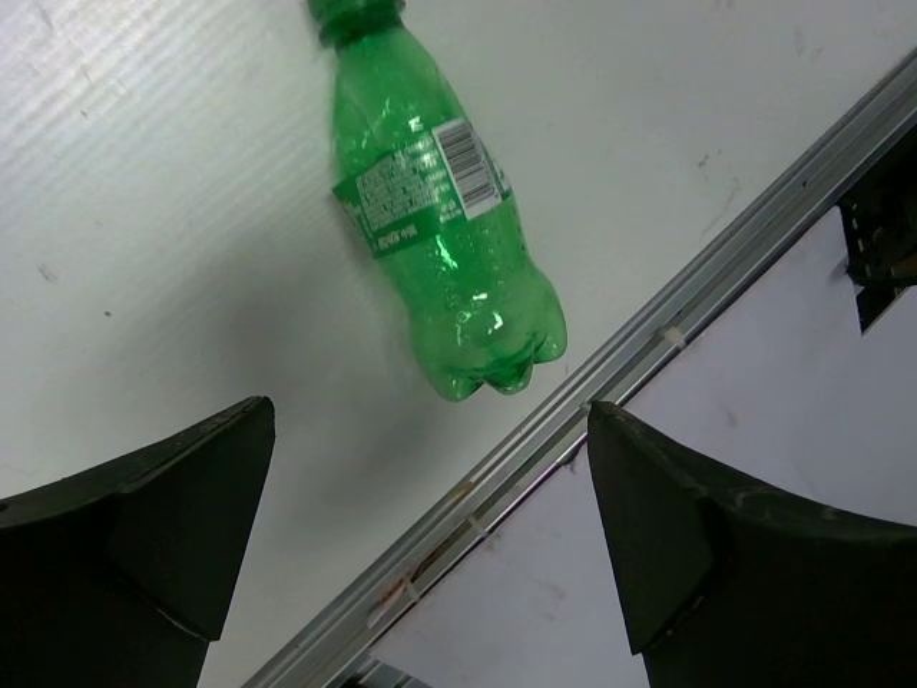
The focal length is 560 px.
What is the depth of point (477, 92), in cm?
23.4
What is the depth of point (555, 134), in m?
0.254
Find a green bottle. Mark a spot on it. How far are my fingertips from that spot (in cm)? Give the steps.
Where the fingertips would meet: at (427, 412), depth ~ 14.9 cm
Green bottle: at (431, 204), depth ~ 18.3 cm
Ahead = object depth - fingertip depth = 18.3 - 14.9 = 3.4 cm
Right of the fingertips ~ 0.0 cm
Down from the fingertips ~ -6.4 cm
Distance = sqrt(ahead**2 + right**2 + down**2) = sqrt(3.4**2 + 0.0**2 + (-6.4)**2) = 7.2 cm
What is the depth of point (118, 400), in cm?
22.2
